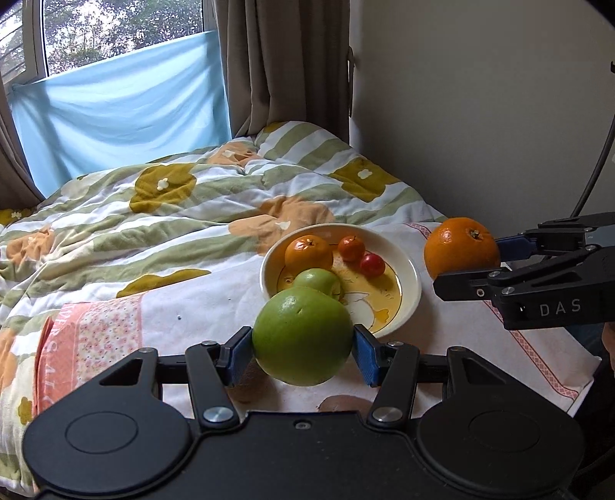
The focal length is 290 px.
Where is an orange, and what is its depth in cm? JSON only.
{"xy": [462, 244], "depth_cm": 16.2}
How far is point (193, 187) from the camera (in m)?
0.82
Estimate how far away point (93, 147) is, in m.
1.06
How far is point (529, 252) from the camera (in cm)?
16.1
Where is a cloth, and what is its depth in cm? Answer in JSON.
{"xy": [285, 51], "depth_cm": 95.4}
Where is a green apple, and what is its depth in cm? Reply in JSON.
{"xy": [302, 334], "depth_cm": 12.3}
